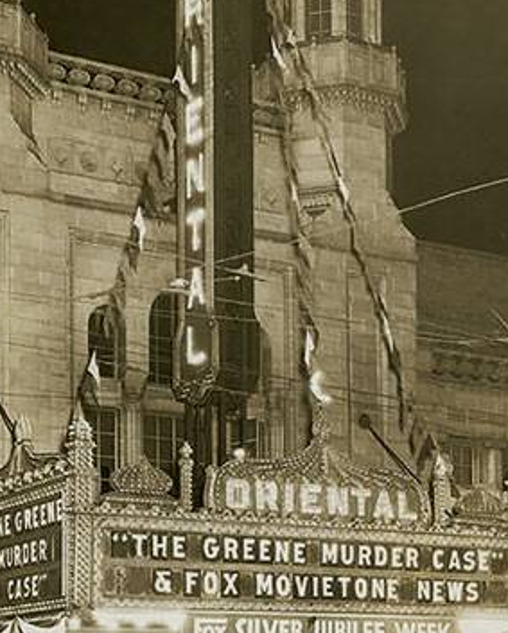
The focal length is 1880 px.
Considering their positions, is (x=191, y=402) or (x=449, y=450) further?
(x=449, y=450)

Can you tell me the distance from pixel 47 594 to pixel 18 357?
4.97 meters

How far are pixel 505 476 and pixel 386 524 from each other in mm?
9388

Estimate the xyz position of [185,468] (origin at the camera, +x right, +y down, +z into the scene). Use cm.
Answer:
(-93, 208, 2557)

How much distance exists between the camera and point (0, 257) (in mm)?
28718

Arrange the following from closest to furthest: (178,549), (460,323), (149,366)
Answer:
(178,549), (149,366), (460,323)

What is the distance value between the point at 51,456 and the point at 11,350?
9.93 feet

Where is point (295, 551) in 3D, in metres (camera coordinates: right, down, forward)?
(0.58, 3.31, 26.35)

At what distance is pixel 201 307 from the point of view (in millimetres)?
27504

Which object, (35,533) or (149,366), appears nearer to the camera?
(35,533)

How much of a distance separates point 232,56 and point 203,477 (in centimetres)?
639

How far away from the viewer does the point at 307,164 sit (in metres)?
32.9

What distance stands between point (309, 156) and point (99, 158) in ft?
14.6

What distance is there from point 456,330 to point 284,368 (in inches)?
267

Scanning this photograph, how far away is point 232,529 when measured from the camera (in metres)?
25.8

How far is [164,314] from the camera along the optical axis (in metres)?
30.9

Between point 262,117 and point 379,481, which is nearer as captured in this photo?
point 379,481

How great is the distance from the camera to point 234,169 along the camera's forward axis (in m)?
28.1

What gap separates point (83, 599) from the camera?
24430mm

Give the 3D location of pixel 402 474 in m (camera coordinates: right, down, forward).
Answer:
(2.30, 2.44, 29.02)

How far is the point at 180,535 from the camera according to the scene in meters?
25.5

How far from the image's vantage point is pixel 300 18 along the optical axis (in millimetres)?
33372

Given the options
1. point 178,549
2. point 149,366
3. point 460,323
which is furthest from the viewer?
point 460,323
